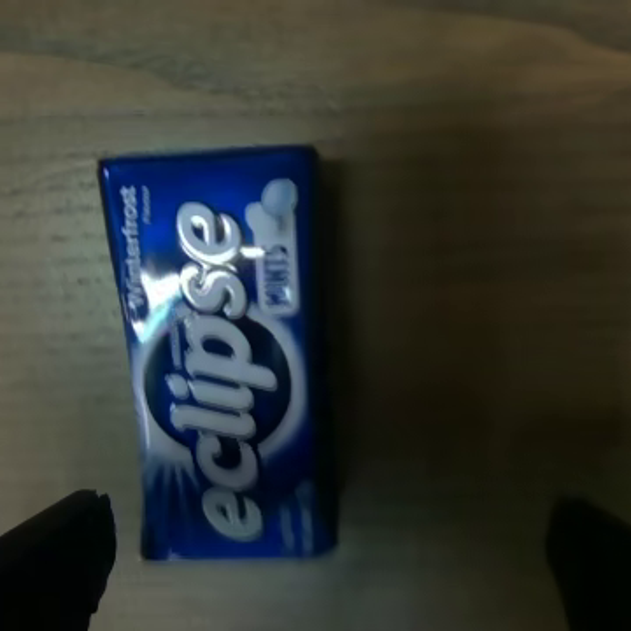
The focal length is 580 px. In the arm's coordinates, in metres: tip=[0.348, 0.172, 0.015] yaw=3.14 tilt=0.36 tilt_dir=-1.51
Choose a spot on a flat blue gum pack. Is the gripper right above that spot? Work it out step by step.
Flat blue gum pack: at (232, 351)
Going straight down, the gripper lands at: (341, 463)
Offset right in the image ~ -0.020 m
Offset up in the image ~ 0.024 m
Image right, in the arm's axes = (cos(yaw), sin(yaw)) = (cos(3.14), sin(3.14)) = (-1.000, 0.002)
Image up, in the arm's axes = (-sin(yaw), cos(yaw)) = (-0.002, -1.000)
Move = offset right * image right + offset up * image up = -0.020 * (-1.000, 0.002) + 0.024 * (-0.002, -1.000) = (0.020, -0.024) m
New position = tip + move = (0.348, 0.172) + (0.020, -0.024) = (0.368, 0.148) m
Length of the move = sqrt(0.020**2 + (-0.024)**2) = 0.031 m
Lined up (within 0.02 m)? 0.031 >= 0.02, so no
